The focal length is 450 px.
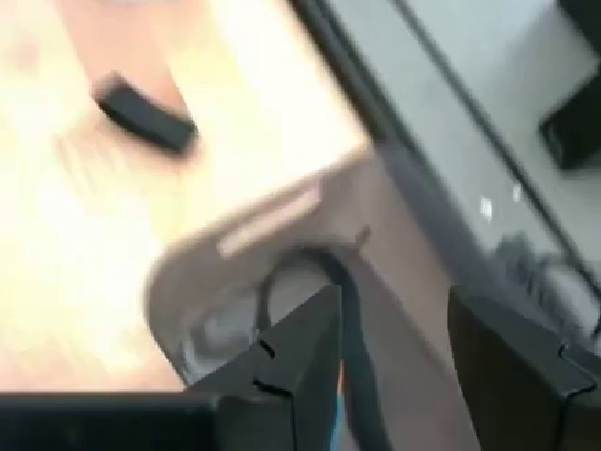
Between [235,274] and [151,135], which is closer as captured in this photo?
[235,274]

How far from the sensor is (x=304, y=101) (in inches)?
12.47

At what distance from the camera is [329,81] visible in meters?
0.330

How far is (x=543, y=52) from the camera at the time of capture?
191.2 cm

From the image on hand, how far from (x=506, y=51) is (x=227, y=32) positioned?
1893mm

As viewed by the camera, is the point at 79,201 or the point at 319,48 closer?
the point at 79,201

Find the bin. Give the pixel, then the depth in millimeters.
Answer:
(205, 274), 198 millimeters

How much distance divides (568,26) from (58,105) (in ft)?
8.220

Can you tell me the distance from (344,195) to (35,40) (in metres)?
0.210

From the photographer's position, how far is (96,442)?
0.038 meters

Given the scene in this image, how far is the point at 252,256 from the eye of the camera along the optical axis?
222 millimetres

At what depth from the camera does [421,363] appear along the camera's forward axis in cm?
25.3

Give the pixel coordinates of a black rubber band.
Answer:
(300, 268)

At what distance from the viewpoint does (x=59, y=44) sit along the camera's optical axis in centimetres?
28.6

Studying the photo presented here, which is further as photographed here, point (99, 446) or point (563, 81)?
point (563, 81)

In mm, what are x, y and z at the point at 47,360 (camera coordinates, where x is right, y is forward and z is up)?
(-113, 213, -61)

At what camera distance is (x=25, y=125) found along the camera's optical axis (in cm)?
25.8

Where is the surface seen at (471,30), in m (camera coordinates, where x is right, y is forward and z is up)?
(0.733, 1.832, 0.837)

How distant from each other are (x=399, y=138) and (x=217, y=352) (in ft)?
0.586
